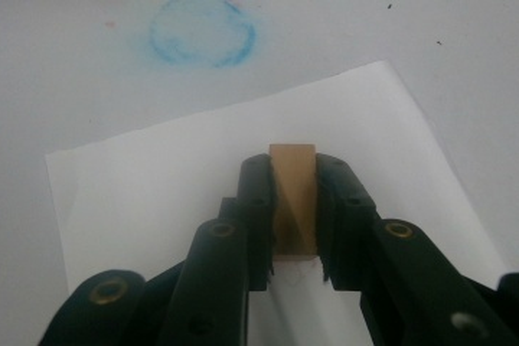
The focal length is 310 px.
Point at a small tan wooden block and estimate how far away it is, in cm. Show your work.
Location: (293, 156)
Edges: (292, 145), (297, 259)
Span in the image = sqrt((297 - 292)^2 + (259 - 145)^2) = 114 px
True span ≈ 3.5 cm
Distance = focal length * true span / span in the image = 310 * 3.5 / 114 = 9.5 cm
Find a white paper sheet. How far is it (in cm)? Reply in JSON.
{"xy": [142, 183], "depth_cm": 11.7}
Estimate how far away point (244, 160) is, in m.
0.117
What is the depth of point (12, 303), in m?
0.100
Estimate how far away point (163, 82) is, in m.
0.134
